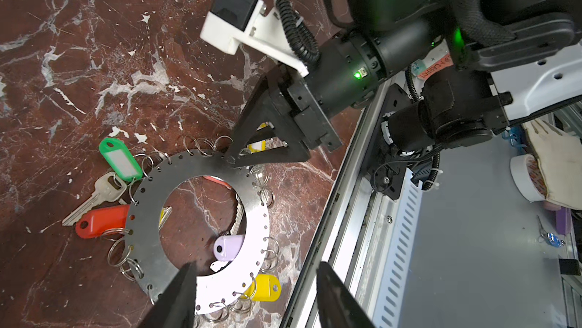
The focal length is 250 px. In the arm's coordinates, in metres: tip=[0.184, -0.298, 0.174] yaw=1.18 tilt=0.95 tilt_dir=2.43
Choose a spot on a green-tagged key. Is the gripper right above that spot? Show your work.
Green-tagged key: pixel (118, 158)
Spot straight below the gripper: (183, 263)
Gap right in the picture ≈ -0.068 m
Gap up in the picture ≈ 0.080 m
Picture right, in the arm's axes = (cos(yaw), sin(yaw)) = (cos(1.18), sin(1.18)) = (0.381, 0.925)
Picture up, in the arm's axes = (-sin(yaw), cos(yaw)) = (-0.925, 0.381)
Move = gap right * picture right + gap up * picture up = -0.068 * (0.381, 0.925) + 0.080 * (-0.925, 0.381) = (-0.100, -0.032) m
Goal = tip + move = (0.184, -0.298) + (-0.100, -0.032) = (0.084, -0.330) m
Length of the move = sqrt((-0.100)^2 + (-0.032)^2) = 0.105 m
Lined up (within 0.02 m)? 0.105 >= 0.02, so no
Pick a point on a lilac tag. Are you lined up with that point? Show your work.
Lilac tag: pixel (229, 248)
Spot straight below the gripper: (183, 263)
Gap right in the picture ≈ 0.044 m
Gap up in the picture ≈ 0.012 m
Picture right, in the arm's axes = (cos(yaw), sin(yaw)) = (cos(1.18), sin(1.18)) = (0.381, 0.925)
Picture up, in the arm's axes = (-sin(yaw), cos(yaw)) = (-0.925, 0.381)
Move = gap right * picture right + gap up * picture up = 0.044 * (0.381, 0.925) + 0.012 * (-0.925, 0.381) = (0.006, 0.045) m
Goal = tip + move = (0.184, -0.298) + (0.006, 0.045) = (0.190, -0.253) m
Length of the move = sqrt(0.006^2 + 0.045^2) = 0.045 m
Lined up (within 0.02 m)? 0.045 >= 0.02, so no
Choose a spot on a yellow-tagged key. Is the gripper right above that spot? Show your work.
Yellow-tagged key: pixel (265, 287)
Spot straight below the gripper: (183, 263)
Gap right in the picture ≈ 0.080 m
Gap up in the picture ≈ -0.021 m
Picture right, in the arm's axes = (cos(yaw), sin(yaw)) = (cos(1.18), sin(1.18)) = (0.381, 0.925)
Picture up, in the arm's axes = (-sin(yaw), cos(yaw)) = (-0.925, 0.381)
Move = gap right * picture right + gap up * picture up = 0.080 * (0.381, 0.925) + (-0.021) * (-0.925, 0.381) = (0.050, 0.066) m
Goal = tip + move = (0.184, -0.298) + (0.050, 0.066) = (0.234, -0.232) m
Length of the move = sqrt(0.050^2 + 0.066^2) = 0.083 m
Lined up (within 0.02 m)? 0.083 >= 0.02, so no
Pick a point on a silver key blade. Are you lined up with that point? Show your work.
Silver key blade: pixel (95, 197)
Spot straight below the gripper: (183, 263)
Gap right in the picture ≈ -0.081 m
Gap up in the picture ≈ 0.052 m
Picture right, in the arm's axes = (cos(yaw), sin(yaw)) = (cos(1.18), sin(1.18)) = (0.381, 0.925)
Picture up, in the arm's axes = (-sin(yaw), cos(yaw)) = (-0.925, 0.381)
Move = gap right * picture right + gap up * picture up = -0.081 * (0.381, 0.925) + 0.052 * (-0.925, 0.381) = (-0.079, -0.055) m
Goal = tip + move = (0.184, -0.298) + (-0.079, -0.055) = (0.105, -0.353) m
Length of the move = sqrt((-0.079)^2 + (-0.055)^2) = 0.096 m
Lined up (within 0.02 m)? 0.096 >= 0.02, so no
